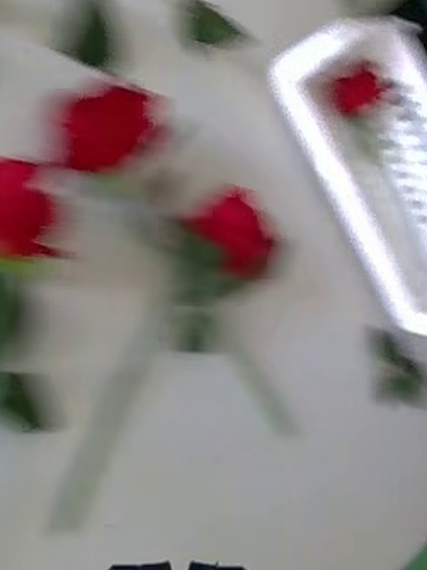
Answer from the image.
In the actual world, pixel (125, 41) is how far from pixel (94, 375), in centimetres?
33.1 cm
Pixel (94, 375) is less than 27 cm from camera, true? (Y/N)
N
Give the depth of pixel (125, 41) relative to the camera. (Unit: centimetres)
61.2 cm
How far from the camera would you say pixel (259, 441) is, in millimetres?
559 mm
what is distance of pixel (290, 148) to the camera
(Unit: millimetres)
788 mm
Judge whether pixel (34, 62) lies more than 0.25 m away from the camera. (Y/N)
Y
